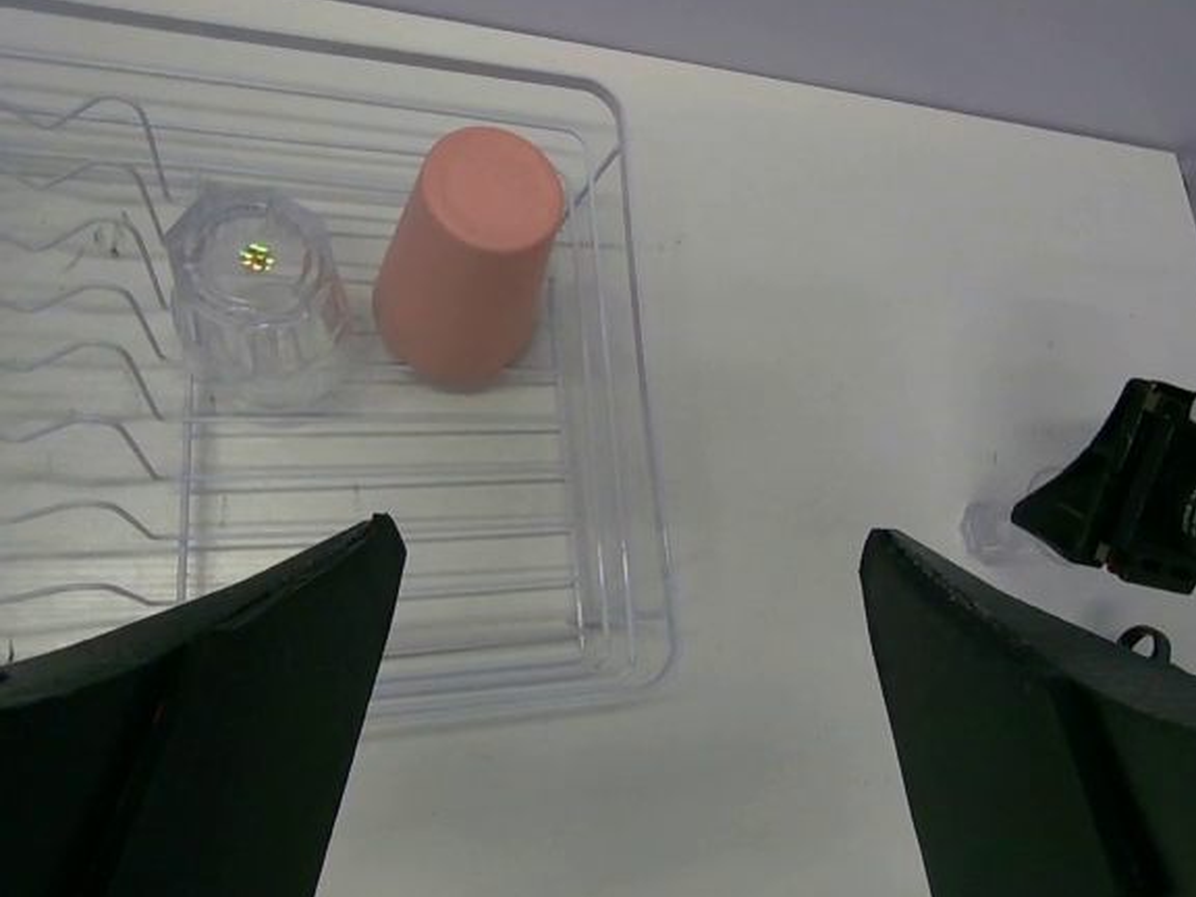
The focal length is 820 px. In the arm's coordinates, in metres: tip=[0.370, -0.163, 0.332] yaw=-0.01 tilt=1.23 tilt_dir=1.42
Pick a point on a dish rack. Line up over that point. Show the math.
Dish rack: pixel (150, 491)
Spot straight below the gripper: (437, 650)
Gap right in the image ≈ -0.148 m
Gap up in the image ≈ 0.072 m
Image right, in the arm's axes = (cos(yaw), sin(yaw)) = (cos(-0.01), sin(-0.01)) = (1.000, -0.010)
Image up, in the arm's axes = (-sin(yaw), cos(yaw)) = (0.010, 1.000)
Move = gap right · image right + gap up · image up = -0.148 · (1.000, -0.010) + 0.072 · (0.010, 1.000) = (-0.147, 0.073) m
Goal = tip + move = (0.370, -0.163) + (-0.147, 0.073) = (0.223, -0.090) m
Distance to move = √((-0.147)² + 0.073²) = 0.164 m
Lined up already (within 0.02 m)? 0.164 ≥ 0.02, so no
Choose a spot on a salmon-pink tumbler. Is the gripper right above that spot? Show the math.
Salmon-pink tumbler: pixel (459, 289)
Spot straight below the gripper: (437, 650)
Gap right in the image ≈ -0.017 m (measured parallel to the ground, though from here the point appears right of the landing spot)
Gap up in the image ≈ 0.149 m
Image right, in the arm's axes = (cos(yaw), sin(yaw)) = (cos(-0.01), sin(-0.01)) = (1.000, -0.010)
Image up, in the arm's axes = (-sin(yaw), cos(yaw)) = (0.010, 1.000)
Move = gap right · image right + gap up · image up = -0.017 · (1.000, -0.010) + 0.149 · (0.010, 1.000) = (-0.016, 0.149) m
Goal = tip + move = (0.370, -0.163) + (-0.016, 0.149) = (0.354, -0.014) m
Distance to move = √((-0.016)² + 0.149²) = 0.150 m
Lined up (within 0.02 m)? 0.150 ≥ 0.02, so no
